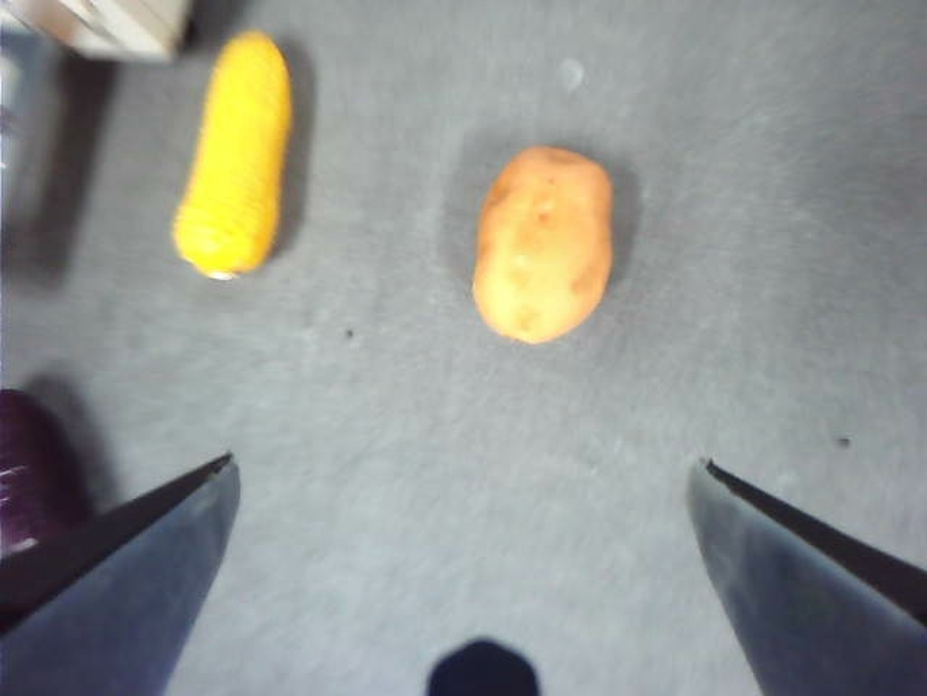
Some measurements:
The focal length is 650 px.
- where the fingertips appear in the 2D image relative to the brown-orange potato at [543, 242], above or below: Below
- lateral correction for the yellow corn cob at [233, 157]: Left
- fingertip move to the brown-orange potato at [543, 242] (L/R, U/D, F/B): Right 0.030 m, up 0.011 m, forward 0.166 m
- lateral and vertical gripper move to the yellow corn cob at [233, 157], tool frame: Left 0.120 m, up 0.042 m
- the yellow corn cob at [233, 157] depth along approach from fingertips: 0.226 m
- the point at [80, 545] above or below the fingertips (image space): Below
